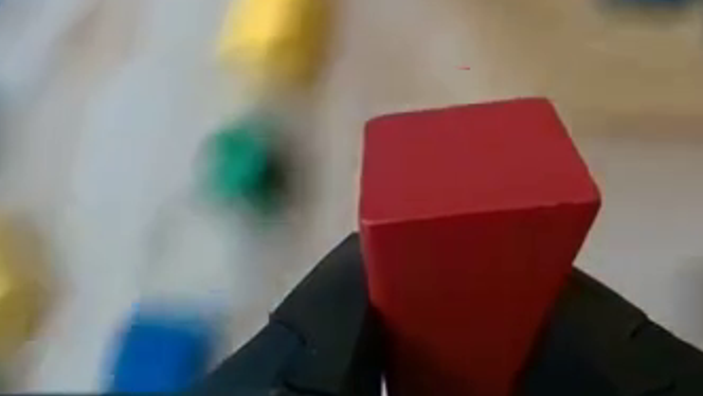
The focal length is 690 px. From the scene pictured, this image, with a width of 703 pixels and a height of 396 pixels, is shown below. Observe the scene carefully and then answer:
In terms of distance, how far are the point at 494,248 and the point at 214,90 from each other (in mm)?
269

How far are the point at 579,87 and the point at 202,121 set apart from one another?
6.65 inches

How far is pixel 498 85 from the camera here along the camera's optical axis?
0.916 ft

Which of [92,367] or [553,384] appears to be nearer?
[553,384]

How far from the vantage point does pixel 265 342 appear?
2.81 inches

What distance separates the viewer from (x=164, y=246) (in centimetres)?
30.3

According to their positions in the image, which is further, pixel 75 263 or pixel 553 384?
pixel 75 263

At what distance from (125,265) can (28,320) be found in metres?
0.046

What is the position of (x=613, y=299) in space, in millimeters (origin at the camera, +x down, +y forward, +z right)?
(12, 80, 31)

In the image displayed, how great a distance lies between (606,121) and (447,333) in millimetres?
202

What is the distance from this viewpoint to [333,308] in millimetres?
79

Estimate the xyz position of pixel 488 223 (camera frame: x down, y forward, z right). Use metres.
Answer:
(0.003, 0.074, 0.015)

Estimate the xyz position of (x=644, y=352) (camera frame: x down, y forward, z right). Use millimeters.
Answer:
(15, 68, 29)

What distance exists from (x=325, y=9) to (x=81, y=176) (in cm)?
14.1

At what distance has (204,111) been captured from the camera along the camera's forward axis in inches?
12.71

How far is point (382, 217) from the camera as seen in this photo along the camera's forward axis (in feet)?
0.244

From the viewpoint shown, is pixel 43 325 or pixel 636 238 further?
pixel 43 325

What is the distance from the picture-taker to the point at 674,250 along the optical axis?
0.236 m

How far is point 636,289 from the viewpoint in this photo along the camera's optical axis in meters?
0.236

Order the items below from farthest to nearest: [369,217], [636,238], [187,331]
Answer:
[187,331] > [636,238] > [369,217]

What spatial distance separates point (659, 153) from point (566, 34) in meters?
0.063

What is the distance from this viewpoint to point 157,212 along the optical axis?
1.020 feet

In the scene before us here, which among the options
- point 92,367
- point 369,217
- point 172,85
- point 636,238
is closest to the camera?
point 369,217
